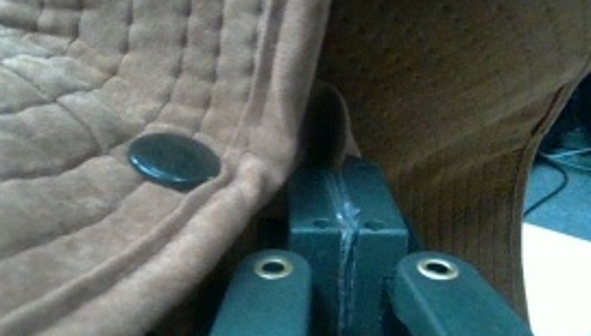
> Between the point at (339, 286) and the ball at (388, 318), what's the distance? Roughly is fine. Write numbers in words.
not in the image
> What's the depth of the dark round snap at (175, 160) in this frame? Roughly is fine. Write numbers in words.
eight centimetres
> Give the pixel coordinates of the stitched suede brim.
(38, 182)
